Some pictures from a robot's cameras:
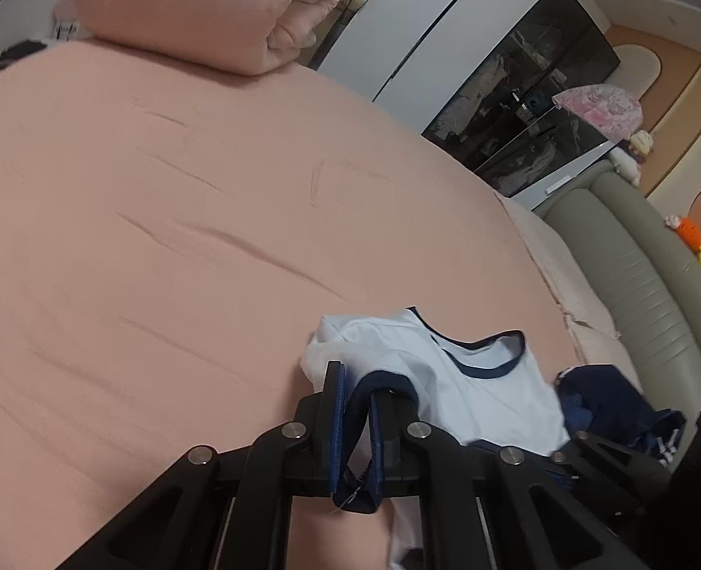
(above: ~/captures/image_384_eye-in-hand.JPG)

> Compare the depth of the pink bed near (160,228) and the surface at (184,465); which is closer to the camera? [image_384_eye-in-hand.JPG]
surface at (184,465)
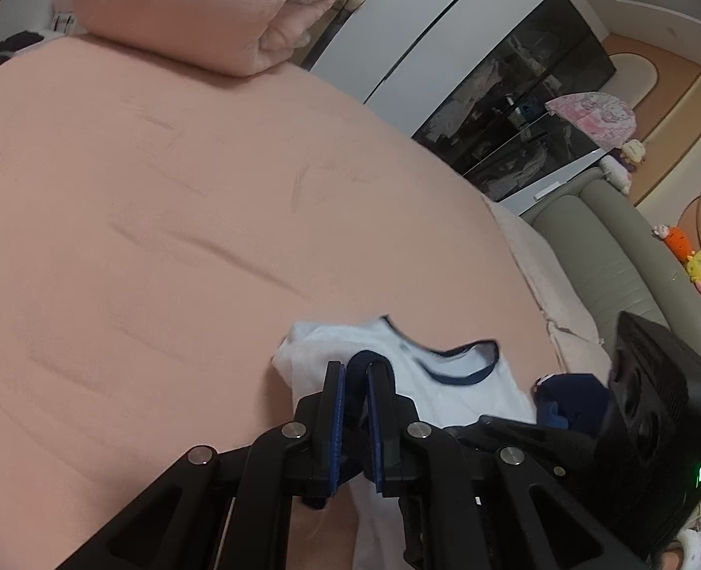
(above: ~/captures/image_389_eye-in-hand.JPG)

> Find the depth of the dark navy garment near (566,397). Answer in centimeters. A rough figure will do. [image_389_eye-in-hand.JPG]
38
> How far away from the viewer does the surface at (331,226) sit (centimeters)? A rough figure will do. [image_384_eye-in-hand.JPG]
33
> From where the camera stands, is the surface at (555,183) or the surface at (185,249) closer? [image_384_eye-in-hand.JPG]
surface at (185,249)
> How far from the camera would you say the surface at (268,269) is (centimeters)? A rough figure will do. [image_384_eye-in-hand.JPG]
25
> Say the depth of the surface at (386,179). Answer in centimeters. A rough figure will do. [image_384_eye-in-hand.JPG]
51
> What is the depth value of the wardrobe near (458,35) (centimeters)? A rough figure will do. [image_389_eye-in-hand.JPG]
128
